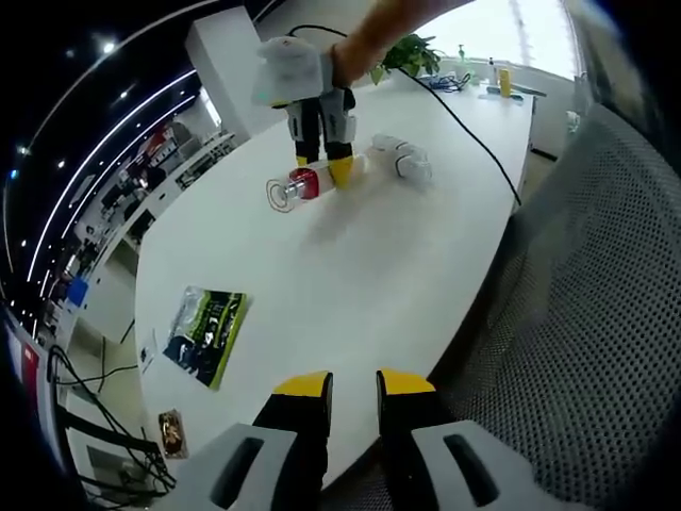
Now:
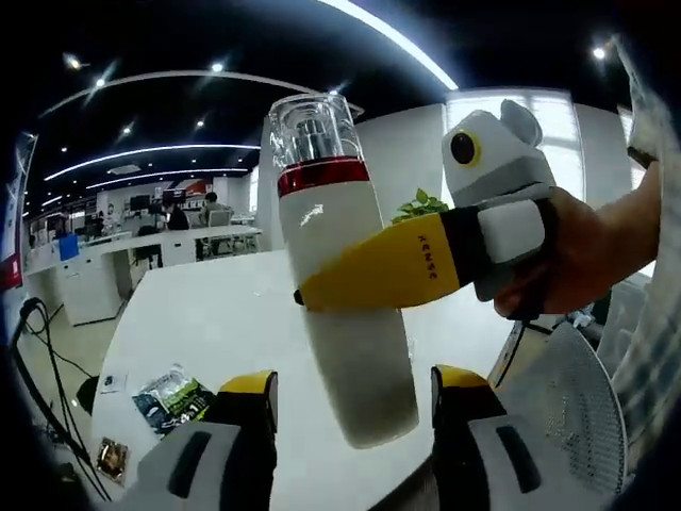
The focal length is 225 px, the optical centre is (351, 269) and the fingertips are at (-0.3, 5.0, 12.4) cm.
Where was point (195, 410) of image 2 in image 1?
[215, 322]
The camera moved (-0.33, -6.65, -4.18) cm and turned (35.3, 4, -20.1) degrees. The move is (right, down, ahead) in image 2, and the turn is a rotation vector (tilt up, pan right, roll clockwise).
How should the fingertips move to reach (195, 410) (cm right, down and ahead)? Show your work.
In image 1: (215, 322)
Lens distortion: too large to triangulate
Depth by eye ≈ 19.8 cm
Right of the camera ≈ -20.6 cm
Down from the camera ≈ 18.6 cm
From the fingertips = (right, down, depth) - fingertips = (-20.6, 18.6, 19.8) - (-0.3, 5.0, 12.4) = (-20.3, 13.6, 7.4) cm
Between the fingers? no
